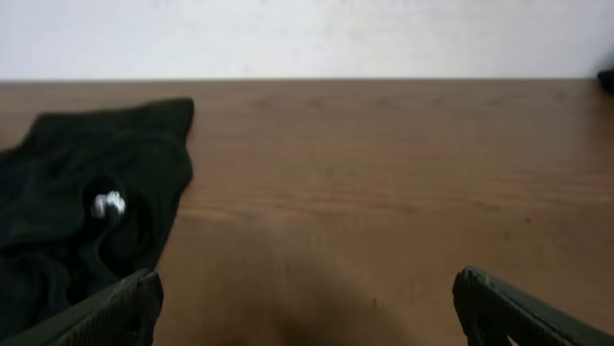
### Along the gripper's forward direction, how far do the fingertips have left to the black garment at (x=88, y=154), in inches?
9.2 in

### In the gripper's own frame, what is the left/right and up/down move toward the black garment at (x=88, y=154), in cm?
left 23.6 cm and down 5.5 cm

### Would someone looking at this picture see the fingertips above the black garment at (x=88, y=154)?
no

